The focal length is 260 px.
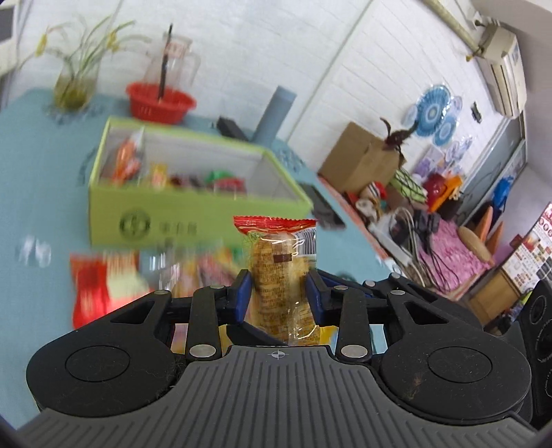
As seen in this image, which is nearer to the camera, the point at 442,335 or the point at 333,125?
the point at 442,335

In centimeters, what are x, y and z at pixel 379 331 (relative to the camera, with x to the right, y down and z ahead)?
(15.3, 18.0, 35.3)

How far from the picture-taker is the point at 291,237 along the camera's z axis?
143 millimetres

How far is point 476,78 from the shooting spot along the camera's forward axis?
101.0cm

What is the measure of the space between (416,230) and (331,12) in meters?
0.819

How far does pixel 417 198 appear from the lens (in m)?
1.113

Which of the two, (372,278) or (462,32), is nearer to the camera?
(372,278)

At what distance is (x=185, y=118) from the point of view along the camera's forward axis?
634 millimetres

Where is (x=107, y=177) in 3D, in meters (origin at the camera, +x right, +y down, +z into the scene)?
(-0.210, -0.047, 0.257)

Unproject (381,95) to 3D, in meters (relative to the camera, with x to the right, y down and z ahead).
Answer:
(0.403, -0.487, 0.902)

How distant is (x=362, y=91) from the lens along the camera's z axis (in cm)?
85.6

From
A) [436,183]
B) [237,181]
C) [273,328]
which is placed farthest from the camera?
[436,183]

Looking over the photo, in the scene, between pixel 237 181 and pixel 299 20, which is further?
pixel 299 20

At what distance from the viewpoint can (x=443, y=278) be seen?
874mm

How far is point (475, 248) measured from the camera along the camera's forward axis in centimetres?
151.0

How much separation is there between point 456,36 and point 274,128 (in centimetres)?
106.2

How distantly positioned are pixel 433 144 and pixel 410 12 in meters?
0.804

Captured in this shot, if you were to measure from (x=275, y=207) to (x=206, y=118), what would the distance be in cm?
52.4

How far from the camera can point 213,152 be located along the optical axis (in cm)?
40.1

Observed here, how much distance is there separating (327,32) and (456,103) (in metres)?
0.949

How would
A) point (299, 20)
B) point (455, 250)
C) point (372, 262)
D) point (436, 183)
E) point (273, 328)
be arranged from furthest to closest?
point (436, 183)
point (455, 250)
point (299, 20)
point (372, 262)
point (273, 328)

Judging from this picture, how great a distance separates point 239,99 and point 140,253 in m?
0.602

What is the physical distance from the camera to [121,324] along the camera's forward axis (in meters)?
0.064
